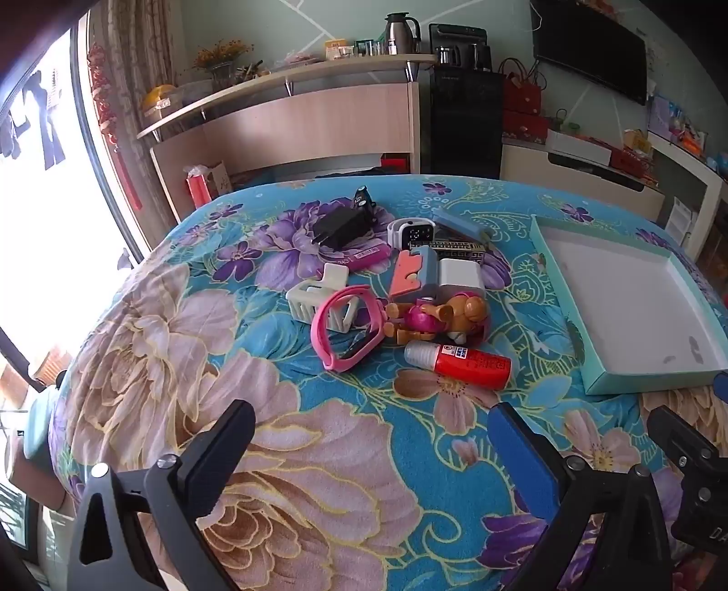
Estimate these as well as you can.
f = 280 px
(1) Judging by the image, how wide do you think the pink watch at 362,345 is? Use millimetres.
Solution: About 61 mm
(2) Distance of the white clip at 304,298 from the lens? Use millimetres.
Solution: About 215 mm
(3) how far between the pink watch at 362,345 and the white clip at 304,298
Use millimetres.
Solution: About 61 mm
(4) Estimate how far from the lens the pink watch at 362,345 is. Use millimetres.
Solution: About 197 mm
